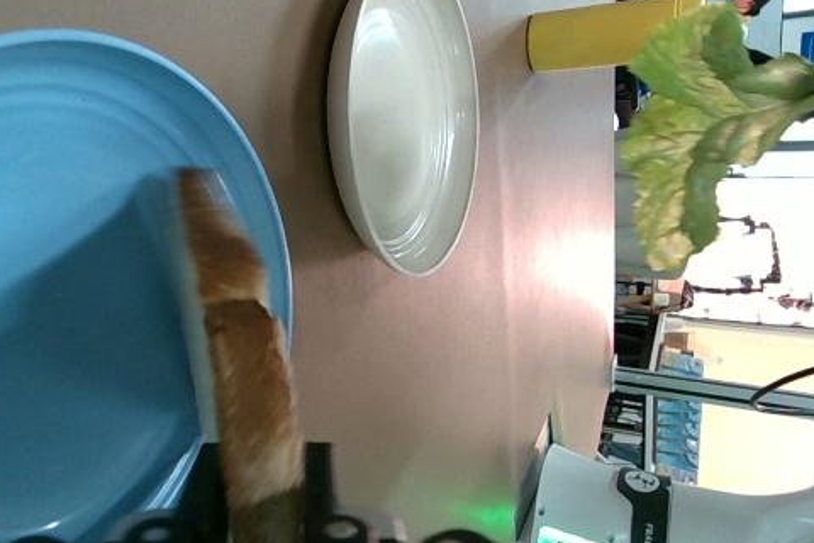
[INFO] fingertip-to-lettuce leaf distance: 27.0 centimetres
